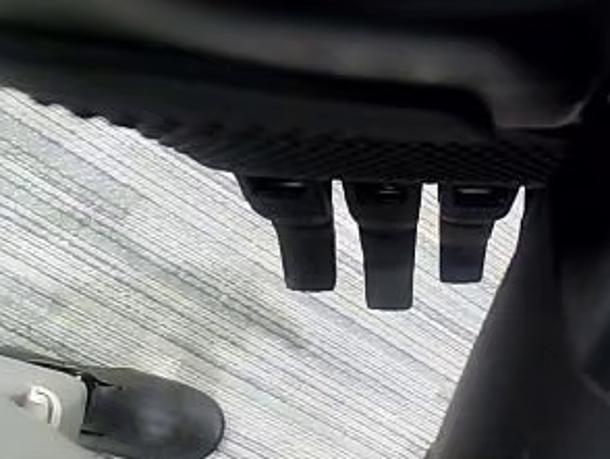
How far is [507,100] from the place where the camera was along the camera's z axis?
6.5 cm

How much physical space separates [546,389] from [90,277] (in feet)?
1.852

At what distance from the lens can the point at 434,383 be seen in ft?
2.041

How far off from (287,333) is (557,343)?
548 mm

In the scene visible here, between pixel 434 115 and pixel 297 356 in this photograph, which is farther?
pixel 297 356

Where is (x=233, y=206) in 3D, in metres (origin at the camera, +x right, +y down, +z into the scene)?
(-0.062, -0.020, 0.625)

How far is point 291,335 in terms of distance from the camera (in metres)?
0.613

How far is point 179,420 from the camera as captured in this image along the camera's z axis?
557 millimetres

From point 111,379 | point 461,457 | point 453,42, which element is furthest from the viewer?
point 111,379

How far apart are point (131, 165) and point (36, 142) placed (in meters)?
0.074

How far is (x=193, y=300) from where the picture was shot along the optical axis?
1.993 feet

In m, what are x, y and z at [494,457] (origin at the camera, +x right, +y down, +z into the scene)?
(0.026, 0.032, 0.084)

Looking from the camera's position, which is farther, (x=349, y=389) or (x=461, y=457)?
(x=349, y=389)

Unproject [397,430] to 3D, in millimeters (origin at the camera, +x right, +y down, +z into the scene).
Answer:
(89, 200, 610)

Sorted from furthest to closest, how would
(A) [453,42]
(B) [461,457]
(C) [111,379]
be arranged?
(C) [111,379] > (B) [461,457] > (A) [453,42]

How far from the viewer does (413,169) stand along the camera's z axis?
0.084 m

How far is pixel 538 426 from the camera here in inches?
3.01

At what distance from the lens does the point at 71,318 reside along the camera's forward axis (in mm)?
591

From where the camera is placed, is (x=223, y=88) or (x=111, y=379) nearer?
(x=223, y=88)

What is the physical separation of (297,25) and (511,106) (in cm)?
2.3

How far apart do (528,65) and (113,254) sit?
576 mm

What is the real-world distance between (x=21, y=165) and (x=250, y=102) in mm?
585

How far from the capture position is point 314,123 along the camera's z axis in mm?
72
